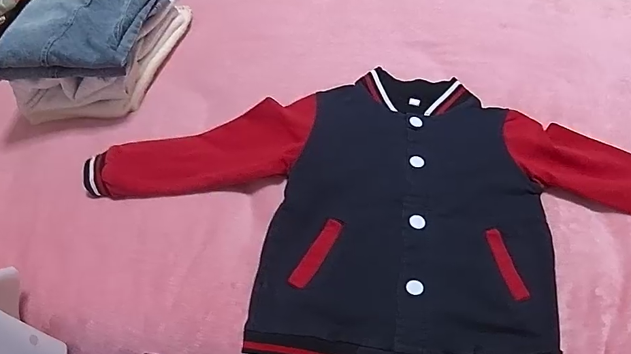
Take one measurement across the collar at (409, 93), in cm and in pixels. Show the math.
Physical size ≈ 16.6 cm
Endpoints: (361, 86), (463, 101)
Size in pixels = sqrt((463 - 361)^2 + (101 - 86)^2) = 103 px
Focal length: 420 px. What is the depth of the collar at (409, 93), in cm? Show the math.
Depth = focal length * physical size / size in pixels = 420 * 16.6 / 103 = 67.7 cm
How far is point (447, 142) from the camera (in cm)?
58.4
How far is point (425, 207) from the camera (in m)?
0.532
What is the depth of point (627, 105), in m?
0.656
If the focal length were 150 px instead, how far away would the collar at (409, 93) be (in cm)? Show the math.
Depth = focal length * physical size / size in pixels = 150 * 16.6 / 103 = 24.2 cm
